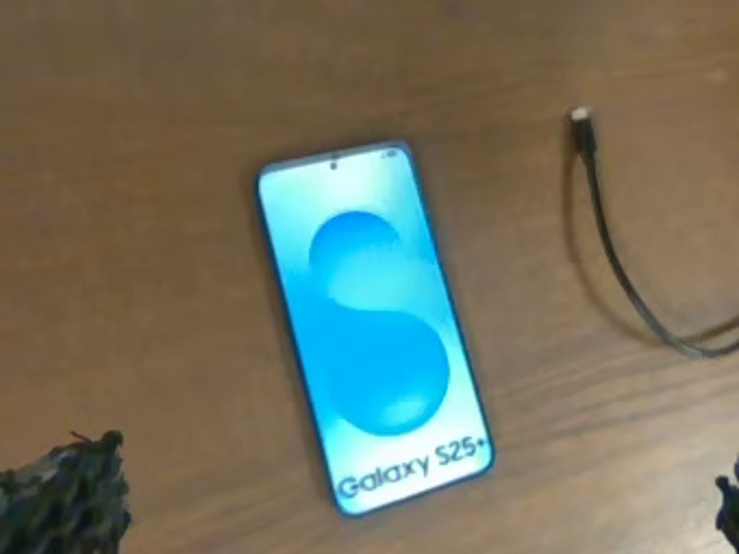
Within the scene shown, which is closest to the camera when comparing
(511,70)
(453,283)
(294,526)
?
(294,526)

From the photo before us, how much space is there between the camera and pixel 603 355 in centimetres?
35.0

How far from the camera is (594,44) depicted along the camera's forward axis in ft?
1.239

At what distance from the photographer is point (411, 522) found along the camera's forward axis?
322 millimetres

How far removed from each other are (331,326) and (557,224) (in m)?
0.129

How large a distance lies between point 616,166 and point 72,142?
267 mm

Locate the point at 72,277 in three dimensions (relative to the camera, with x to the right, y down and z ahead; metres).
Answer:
(-0.125, -0.001, 0.313)

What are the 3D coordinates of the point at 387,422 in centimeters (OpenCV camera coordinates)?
(0.9, 6.4, 31.9)

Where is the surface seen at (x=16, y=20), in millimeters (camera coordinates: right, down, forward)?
(-157, -115, 325)

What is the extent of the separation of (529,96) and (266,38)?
138 mm

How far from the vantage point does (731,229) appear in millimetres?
375

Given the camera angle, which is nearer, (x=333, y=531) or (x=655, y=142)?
(x=333, y=531)

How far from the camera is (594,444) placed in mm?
342

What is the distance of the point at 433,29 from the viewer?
36.1cm

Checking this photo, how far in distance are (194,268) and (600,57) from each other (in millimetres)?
243

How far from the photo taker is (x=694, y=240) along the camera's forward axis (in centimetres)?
37.0

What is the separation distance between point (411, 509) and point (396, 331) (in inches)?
3.15

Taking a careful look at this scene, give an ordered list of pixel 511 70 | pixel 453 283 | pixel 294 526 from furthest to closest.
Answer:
1. pixel 511 70
2. pixel 453 283
3. pixel 294 526

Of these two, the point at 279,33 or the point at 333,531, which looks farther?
the point at 279,33

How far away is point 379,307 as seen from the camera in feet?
1.071

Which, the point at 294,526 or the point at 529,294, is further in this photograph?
the point at 529,294

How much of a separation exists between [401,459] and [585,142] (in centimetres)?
18.8

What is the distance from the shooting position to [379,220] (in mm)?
332
